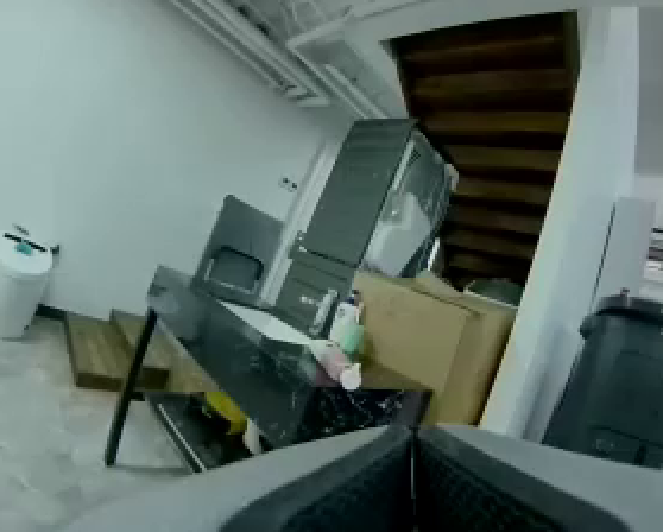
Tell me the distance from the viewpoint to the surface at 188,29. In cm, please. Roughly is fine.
Its depth is about 260 cm.
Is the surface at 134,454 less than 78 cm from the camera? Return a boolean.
false
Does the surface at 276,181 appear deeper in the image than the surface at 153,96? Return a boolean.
true
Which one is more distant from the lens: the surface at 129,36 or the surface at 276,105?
The surface at 276,105 is further.
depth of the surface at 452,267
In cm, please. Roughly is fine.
It's about 344 cm away.
